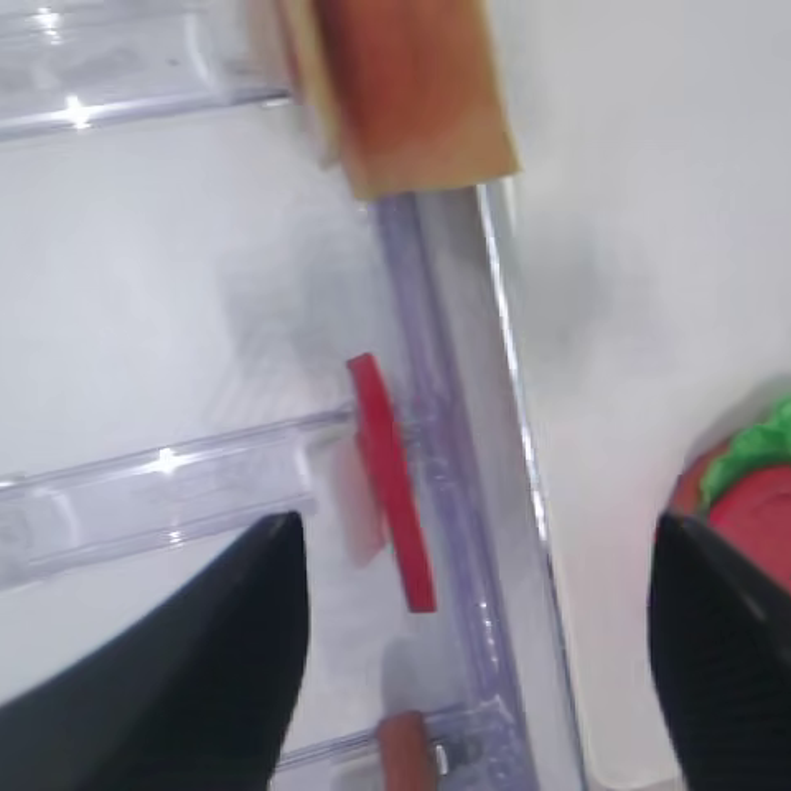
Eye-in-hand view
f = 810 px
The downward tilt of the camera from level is 74°.
